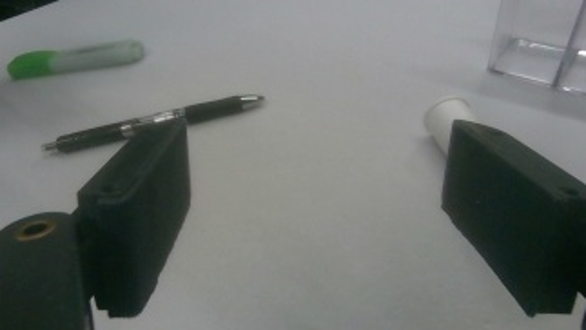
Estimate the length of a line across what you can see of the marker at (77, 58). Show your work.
Actual span ≈ 12.4 cm
Edges: (7, 68), (144, 49)
Span in the image = sqrt((144 - 7)^2 + (68 - 49)^2) = 138 px
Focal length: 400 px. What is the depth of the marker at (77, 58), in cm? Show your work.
Depth = focal length * actual span / span in the image = 400 * 12.4 / 138 = 35.9 cm
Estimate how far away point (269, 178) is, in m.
0.223
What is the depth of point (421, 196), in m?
0.200
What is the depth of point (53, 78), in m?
0.348
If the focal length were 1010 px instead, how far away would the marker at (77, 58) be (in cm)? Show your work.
Depth = focal length * actual span / span in the image = 1010 * 12.4 / 138 = 90.8 cm
